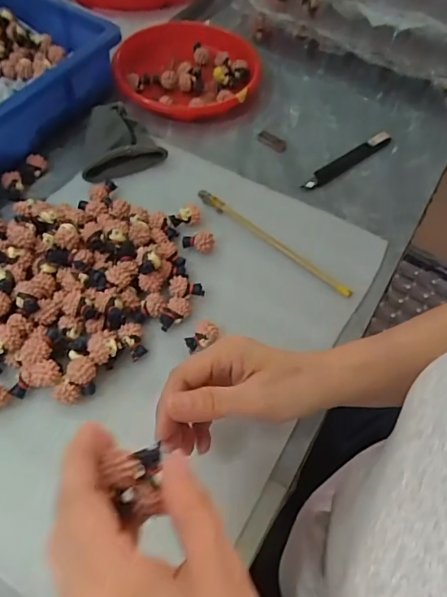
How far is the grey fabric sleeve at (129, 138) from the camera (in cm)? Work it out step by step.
Edges: (84, 150), (167, 150)
Physical span across the view: about 8.8 cm
Apparent span = 167 - 84 = 83 px
Focal length: about 470 px
Distance = focal length * physical span / apparent span = 470 * 8.8 / 83 = 49.8 cm
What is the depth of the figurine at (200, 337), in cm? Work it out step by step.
Edges: (189, 352), (217, 326)
Physical span across the view: about 3.2 cm
Apparent span = sqrt((217 - 189)^2 + (352 - 326)^2) = 38 px
Distance = focal length * physical span / apparent span = 470 * 3.2 / 38 = 39.6 cm
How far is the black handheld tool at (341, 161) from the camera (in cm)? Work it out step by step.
Edges: (303, 188), (390, 135)
Physical span across the view: about 11.4 cm
Apparent span = sqrt((390 - 303)^2 + (188 - 135)^2) = 102 px
Distance = focal length * physical span / apparent span = 470 * 11.4 / 102 = 52.5 cm
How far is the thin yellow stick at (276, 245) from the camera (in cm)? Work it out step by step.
Edges: (198, 192), (351, 295)
Physical span across the view: about 17.9 cm
Apparent span = sqrt((351 - 198)^2 + (295 - 192)^2) = 184 px
Distance = focal length * physical span / apparent span = 470 * 17.9 / 184 = 45.7 cm
